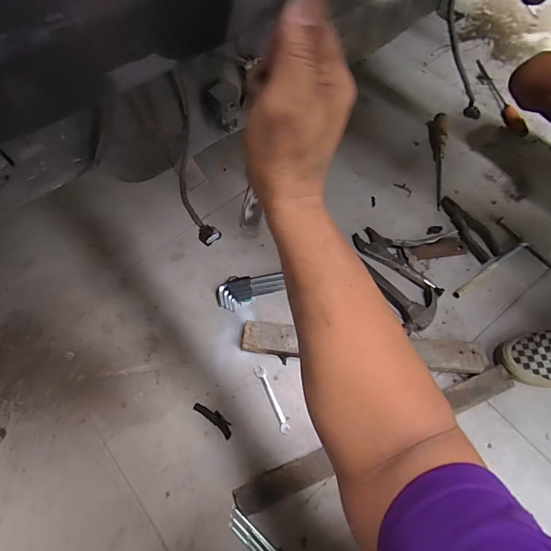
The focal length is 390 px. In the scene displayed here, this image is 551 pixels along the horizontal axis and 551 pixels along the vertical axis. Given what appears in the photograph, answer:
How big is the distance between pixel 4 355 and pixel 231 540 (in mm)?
586

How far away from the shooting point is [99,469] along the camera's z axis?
718mm

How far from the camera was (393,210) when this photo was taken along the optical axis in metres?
0.917

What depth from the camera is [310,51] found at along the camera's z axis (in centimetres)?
22.3

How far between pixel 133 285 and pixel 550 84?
948 millimetres

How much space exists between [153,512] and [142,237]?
0.567 meters

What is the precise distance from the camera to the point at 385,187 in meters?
0.945

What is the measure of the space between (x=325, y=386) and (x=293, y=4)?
9.40 inches

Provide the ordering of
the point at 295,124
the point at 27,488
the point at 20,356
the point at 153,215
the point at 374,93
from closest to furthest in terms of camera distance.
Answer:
the point at 295,124 < the point at 27,488 < the point at 20,356 < the point at 153,215 < the point at 374,93

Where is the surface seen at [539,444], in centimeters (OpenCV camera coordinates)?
(46.7, 29.9, 69.7)

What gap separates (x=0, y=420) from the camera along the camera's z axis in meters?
0.767

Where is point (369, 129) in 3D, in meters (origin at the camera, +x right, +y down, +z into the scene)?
(0.242, -0.374, 1.009)

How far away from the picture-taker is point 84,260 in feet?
2.942

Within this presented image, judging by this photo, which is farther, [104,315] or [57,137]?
[104,315]

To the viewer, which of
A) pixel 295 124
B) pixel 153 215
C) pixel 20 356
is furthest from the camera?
pixel 153 215

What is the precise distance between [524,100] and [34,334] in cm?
114.3

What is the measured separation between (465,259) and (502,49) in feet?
2.235

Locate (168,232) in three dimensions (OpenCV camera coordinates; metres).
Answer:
(-0.251, -0.102, 0.924)

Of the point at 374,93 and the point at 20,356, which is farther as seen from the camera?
the point at 374,93

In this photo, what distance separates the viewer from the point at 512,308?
0.787m

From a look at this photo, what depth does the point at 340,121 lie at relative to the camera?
0.254m

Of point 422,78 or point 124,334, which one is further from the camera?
point 422,78

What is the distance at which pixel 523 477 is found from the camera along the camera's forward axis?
0.671 metres
